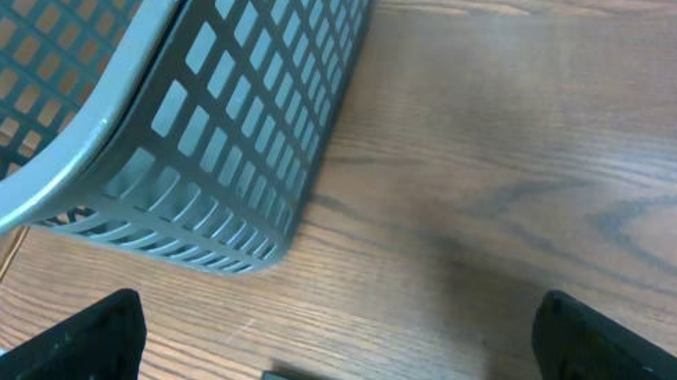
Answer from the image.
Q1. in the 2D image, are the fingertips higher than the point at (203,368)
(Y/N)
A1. Y.

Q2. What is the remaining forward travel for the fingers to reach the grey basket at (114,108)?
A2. 80 mm.

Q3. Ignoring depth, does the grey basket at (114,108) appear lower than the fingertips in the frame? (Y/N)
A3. N.

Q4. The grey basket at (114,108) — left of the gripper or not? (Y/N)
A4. Y.

